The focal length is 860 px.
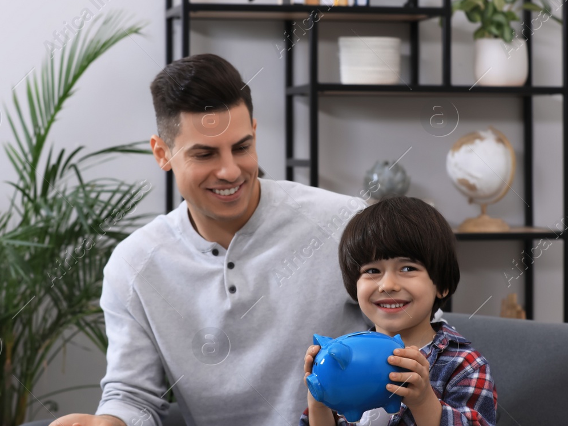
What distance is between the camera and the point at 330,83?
2695mm

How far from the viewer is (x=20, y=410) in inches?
96.7

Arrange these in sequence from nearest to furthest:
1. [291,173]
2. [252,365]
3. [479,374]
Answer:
[479,374] → [252,365] → [291,173]

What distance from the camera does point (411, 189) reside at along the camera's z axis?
292 centimetres

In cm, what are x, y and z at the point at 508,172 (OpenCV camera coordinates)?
(72, -13, 273)

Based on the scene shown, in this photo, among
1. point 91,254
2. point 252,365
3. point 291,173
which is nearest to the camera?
point 252,365

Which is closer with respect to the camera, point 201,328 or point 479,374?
point 479,374

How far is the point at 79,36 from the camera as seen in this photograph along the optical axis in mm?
2724

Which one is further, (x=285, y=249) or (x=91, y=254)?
(x=91, y=254)

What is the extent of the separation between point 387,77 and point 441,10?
0.27m

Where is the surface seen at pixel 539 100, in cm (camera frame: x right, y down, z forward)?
(90, -40, 301)

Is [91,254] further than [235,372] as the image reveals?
Yes

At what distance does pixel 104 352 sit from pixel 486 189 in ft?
4.22

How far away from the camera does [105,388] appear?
1.64 metres

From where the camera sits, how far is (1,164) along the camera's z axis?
107 inches

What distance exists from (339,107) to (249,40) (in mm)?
370

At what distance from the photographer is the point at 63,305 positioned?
8.40 feet

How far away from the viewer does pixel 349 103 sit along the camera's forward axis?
114 inches

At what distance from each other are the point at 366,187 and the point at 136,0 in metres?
0.95

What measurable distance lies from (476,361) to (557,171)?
6.27 feet

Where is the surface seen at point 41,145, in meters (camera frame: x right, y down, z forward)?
(-0.67, -0.19, 2.43)

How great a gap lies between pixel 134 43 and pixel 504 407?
1735mm

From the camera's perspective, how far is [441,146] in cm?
295
